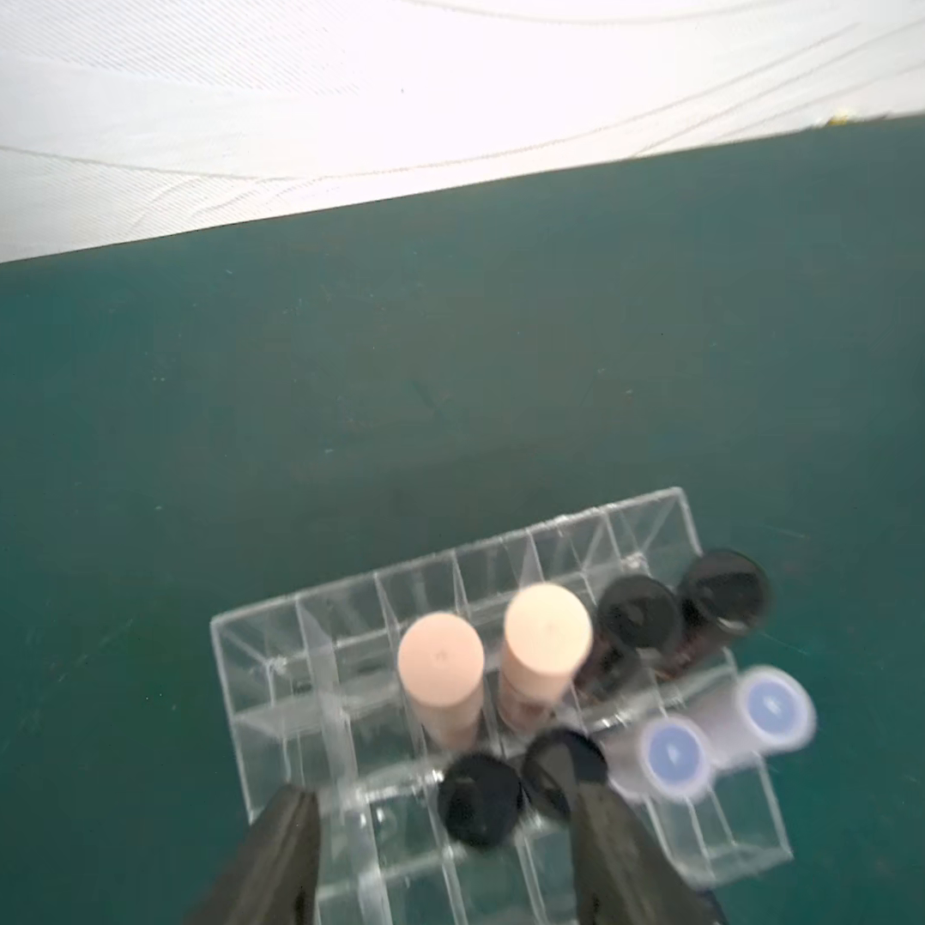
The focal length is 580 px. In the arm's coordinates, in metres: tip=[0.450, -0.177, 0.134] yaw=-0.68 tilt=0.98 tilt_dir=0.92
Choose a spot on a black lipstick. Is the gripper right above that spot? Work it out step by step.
Black lipstick: pixel (479, 801)
Where the gripper would land: (455, 824)
Gap right in the picture ≈ 0.005 m
Gap up in the picture ≈ 0.004 m
Picture right, in the arm's axes = (cos(yaw), sin(yaw)) = (cos(-0.68), sin(-0.68)) = (0.778, -0.629)
Picture up, in the arm's axes = (-sin(yaw), cos(yaw)) = (0.629, 0.778)
Move = gap right * picture right + gap up * picture up = 0.005 * (0.778, -0.629) + 0.004 * (0.629, 0.778) = (0.006, 0.000) m
Goal = tip + move = (0.450, -0.177) + (0.006, 0.000) = (0.456, -0.177) m
Length of the move = sqrt(0.006^2 + 0.000^2) = 0.006 m
Lined up (within 0.02 m)? 0.006 < 0.02, so yes
